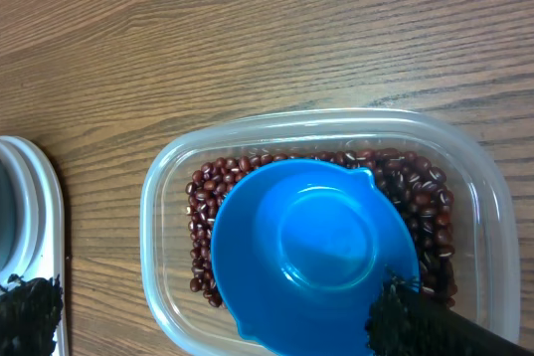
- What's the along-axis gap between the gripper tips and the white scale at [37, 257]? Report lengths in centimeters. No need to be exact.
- Close to 16 cm.
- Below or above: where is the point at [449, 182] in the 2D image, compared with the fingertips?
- The point at [449, 182] appears above the fingertips in the 2D image.
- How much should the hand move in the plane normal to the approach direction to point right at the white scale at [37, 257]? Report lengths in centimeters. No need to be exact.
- You'd move 17 cm to the left and 11 cm down.
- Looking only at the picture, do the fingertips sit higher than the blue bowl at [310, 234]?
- No.
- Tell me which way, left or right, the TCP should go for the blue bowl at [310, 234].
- Going by the photo, right.
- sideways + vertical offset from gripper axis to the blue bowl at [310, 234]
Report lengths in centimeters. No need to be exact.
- The sideways and vertical offset from the gripper's axis to the blue bowl at [310, 234] is 5 cm to the right and 3 cm down.
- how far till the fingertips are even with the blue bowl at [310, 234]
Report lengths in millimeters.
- 74 mm ahead.
